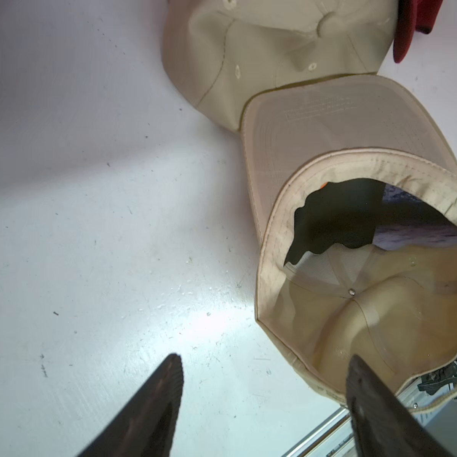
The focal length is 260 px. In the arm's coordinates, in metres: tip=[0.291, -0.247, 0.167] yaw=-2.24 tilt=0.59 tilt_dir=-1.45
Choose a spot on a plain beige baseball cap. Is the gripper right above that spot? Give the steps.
Plain beige baseball cap: pixel (400, 307)
Spot straight below the gripper: (189, 274)
Gap right in the image ≈ 0.173 m
Gap up in the image ≈ -0.029 m
Image right, in the arm's axes = (cos(yaw), sin(yaw)) = (cos(-2.24), sin(-2.24)) = (-0.620, -0.784)
Image up, in the arm's axes = (-sin(yaw), cos(yaw)) = (0.784, -0.620)
Move = gap right · image right + gap up · image up = 0.173 · (-0.620, -0.784) + (-0.029) · (0.784, -0.620) = (-0.130, -0.118) m
Goal = tip + move = (0.291, -0.247) + (-0.130, -0.118) = (0.161, -0.365) m
Length of the move = √((-0.130)² + (-0.118)²) = 0.176 m
Lined up (within 0.02 m)? 0.176 ≥ 0.02, so no
